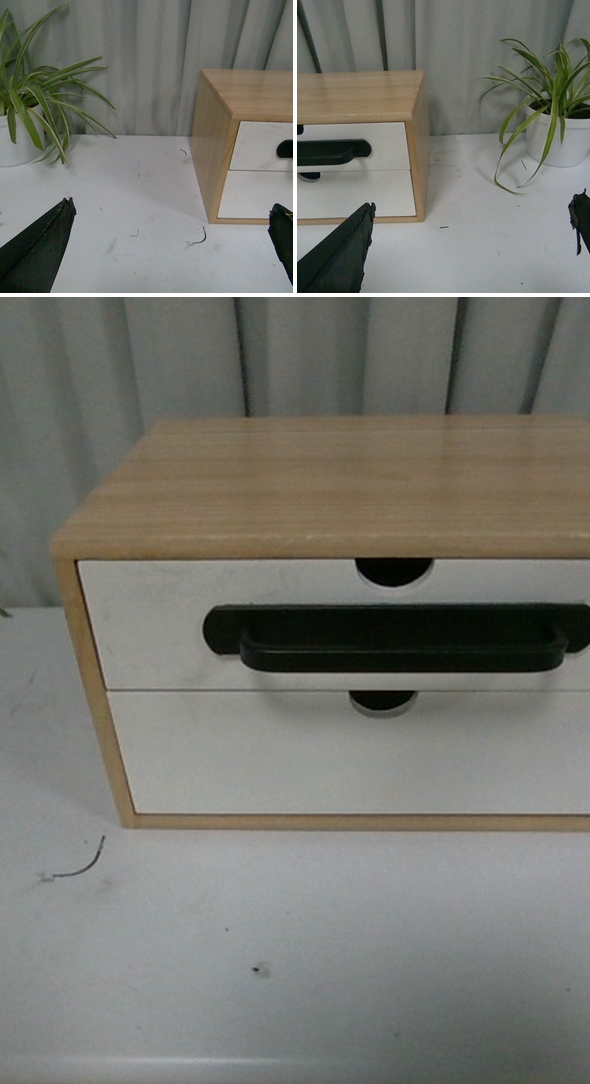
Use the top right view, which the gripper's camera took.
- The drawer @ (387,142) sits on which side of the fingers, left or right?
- Should be left.
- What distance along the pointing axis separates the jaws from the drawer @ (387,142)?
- 22.6 cm.
